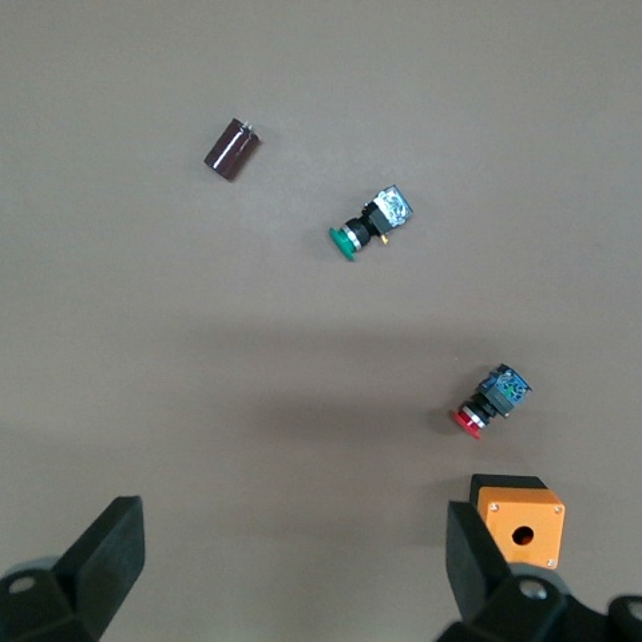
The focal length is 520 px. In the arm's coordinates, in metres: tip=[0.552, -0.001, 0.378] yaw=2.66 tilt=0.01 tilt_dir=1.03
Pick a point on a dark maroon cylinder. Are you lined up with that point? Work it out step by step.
Dark maroon cylinder: at (237, 143)
Going straight down, the gripper lands at: (320, 333)
Error right in the picture ~ -0.076 m
Error up in the picture ~ 0.187 m
Picture right, in the arm's axes = (cos(yaw), sin(yaw)) = (cos(2.66), sin(2.66)) = (-0.886, 0.463)
Picture up, in the arm's axes = (-sin(yaw), cos(yaw)) = (-0.463, -0.886)
Move = error right * picture right + error up * picture up = -0.076 * (-0.886, 0.463) + 0.187 * (-0.463, -0.886) = (-0.019, -0.201) m
Goal = tip + move = (0.552, -0.001) + (-0.019, -0.201) = (0.533, -0.202) m
Length of the move = sqrt((-0.019)**2 + (-0.201)**2) = 0.202 m
Lined up (within 0.02 m)? 0.202 >= 0.02, so no
